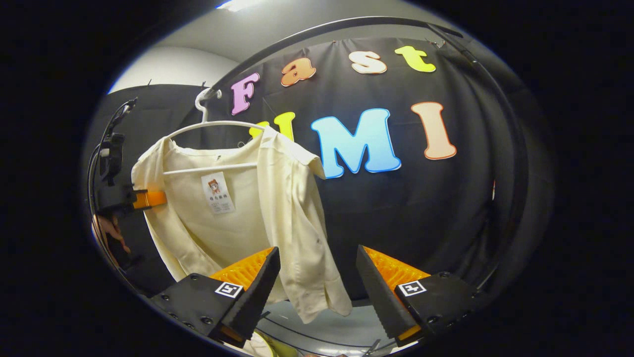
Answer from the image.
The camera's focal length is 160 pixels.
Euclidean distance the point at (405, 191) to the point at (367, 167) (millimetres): 208
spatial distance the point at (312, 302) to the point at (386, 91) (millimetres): 913
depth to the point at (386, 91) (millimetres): 567
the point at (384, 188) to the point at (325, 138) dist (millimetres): 361
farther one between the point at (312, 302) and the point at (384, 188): point at (384, 188)
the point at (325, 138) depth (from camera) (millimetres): 685
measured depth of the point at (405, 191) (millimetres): 611
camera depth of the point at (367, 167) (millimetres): 645
